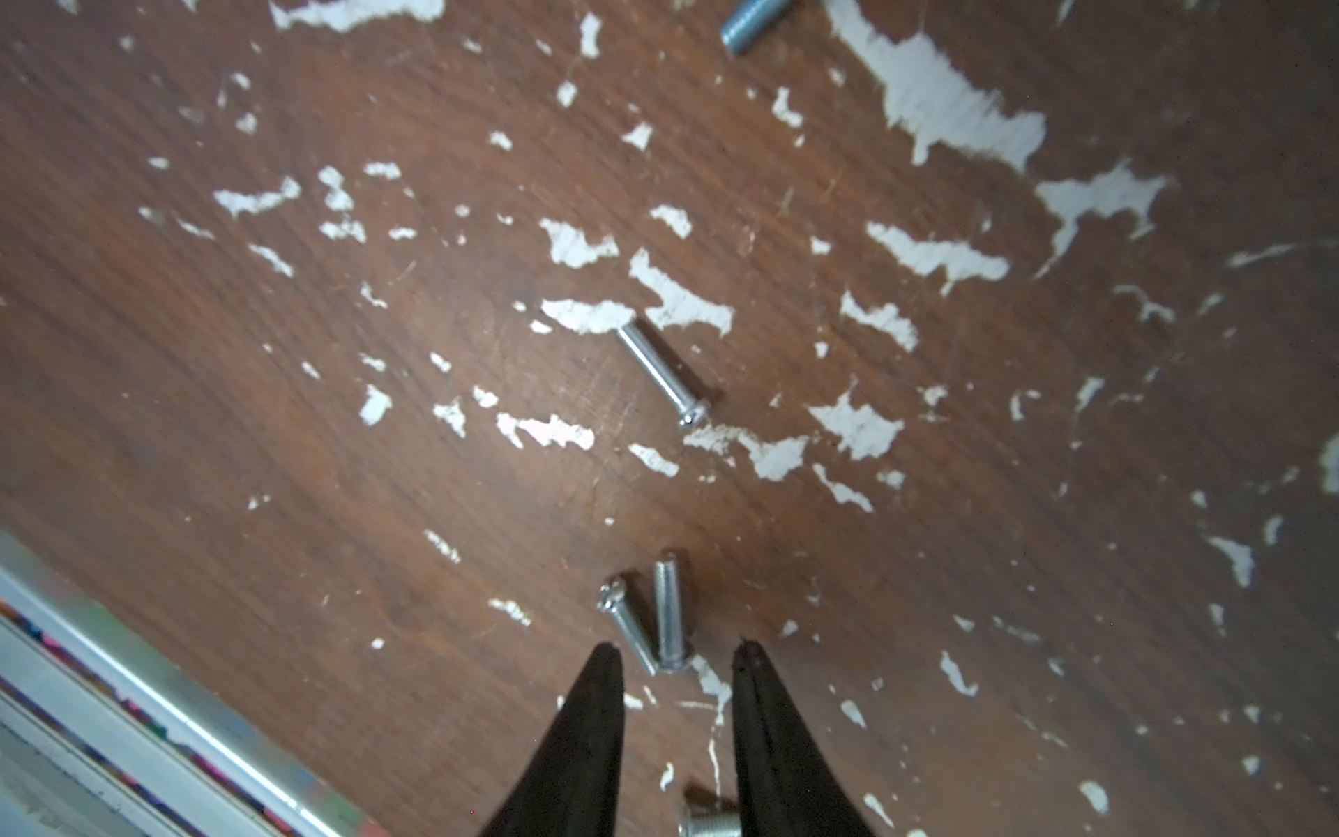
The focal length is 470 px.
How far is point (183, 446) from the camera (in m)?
0.116
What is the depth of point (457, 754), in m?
0.127
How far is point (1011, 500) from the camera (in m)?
0.089
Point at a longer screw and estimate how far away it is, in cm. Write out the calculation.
Pixel: (667, 568)
Opposite edges: (666, 558), (673, 672)
Apparent size = sqrt((673 - 666)**2 + (672 - 558)**2) = 114 px
Physical size ~ 2.5 cm
Distance = focal length * physical size / apparent size = 470 * 2.5 / 114 = 10.3 cm
